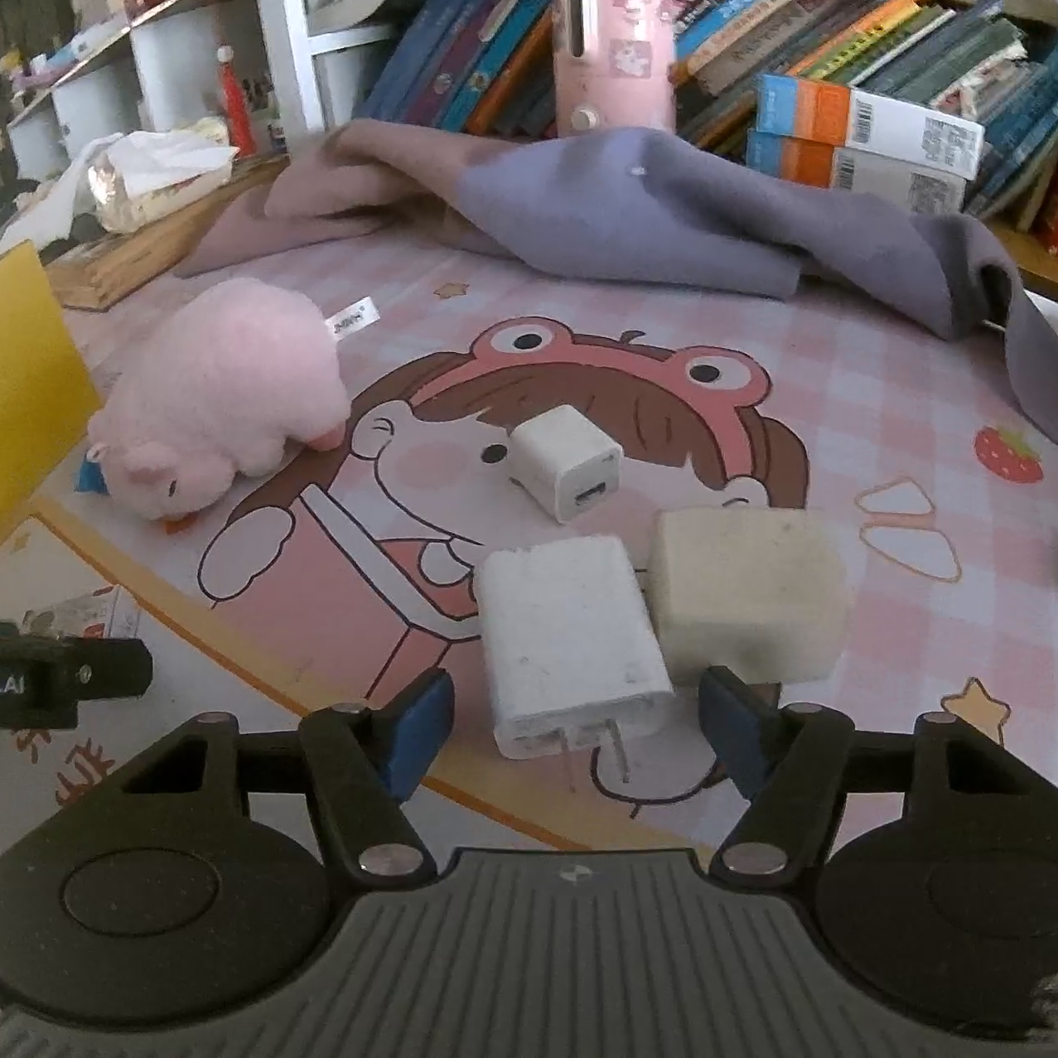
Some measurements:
Measured across, the small white cube charger seen at column 569, row 465 comes to 38 millimeters.
Looking through the camera, the pink bottle is about 306 millimeters away.
Comparing the white plug charger seen at column 569, row 635 with the small white cube charger seen at column 569, row 465, the object at greater depth is the small white cube charger.
Comparing the purple-grey cloth and the beige block, the more distant object is the purple-grey cloth.
